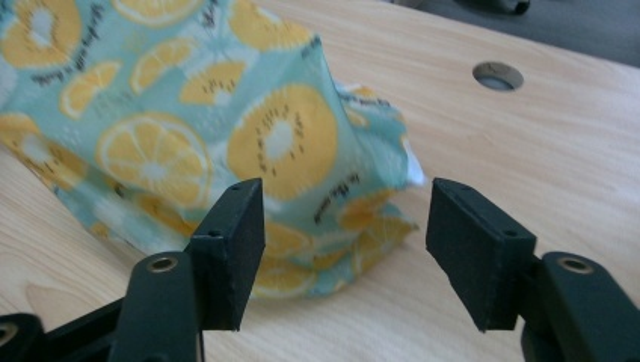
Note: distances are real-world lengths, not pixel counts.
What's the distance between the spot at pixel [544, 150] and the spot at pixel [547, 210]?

Around 6.2 centimeters, point to point.

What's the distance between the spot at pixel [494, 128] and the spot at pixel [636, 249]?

Around 12.9 centimeters, point to point.

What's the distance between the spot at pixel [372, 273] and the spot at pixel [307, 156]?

Around 9.9 centimeters, point to point.

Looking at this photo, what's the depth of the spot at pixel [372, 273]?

Estimated at 21.3 centimeters.

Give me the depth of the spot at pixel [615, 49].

I'd estimate 130.0 centimeters.

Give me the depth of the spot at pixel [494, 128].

Approximately 28.7 centimeters.

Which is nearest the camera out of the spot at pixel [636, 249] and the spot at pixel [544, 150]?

The spot at pixel [636, 249] sits closer.

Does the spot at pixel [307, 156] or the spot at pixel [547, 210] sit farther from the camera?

The spot at pixel [547, 210] is the farther one.

